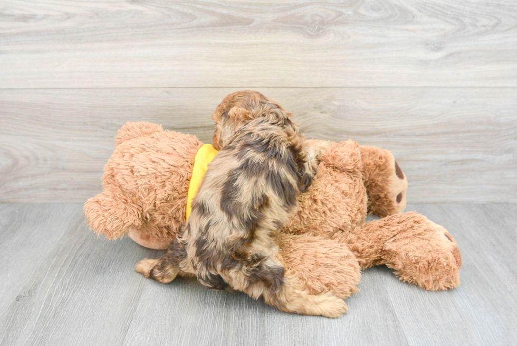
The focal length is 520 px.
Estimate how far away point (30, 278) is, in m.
0.690
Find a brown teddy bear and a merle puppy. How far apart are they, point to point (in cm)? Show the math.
Brown teddy bear: pixel (308, 231), depth ~ 69.4 cm
Merle puppy: pixel (247, 215), depth ~ 59.1 cm
Offset across the image ~ 8.5 cm
Depth offset = 69.4 - 59.1 = 10.3 cm
Straight-line distance = sqrt(offset across the image**2 + depth offset**2) = sqrt(8.5**2 + 10.3**2) = 13.4 cm
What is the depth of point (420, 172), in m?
0.841
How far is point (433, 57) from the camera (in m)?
0.761
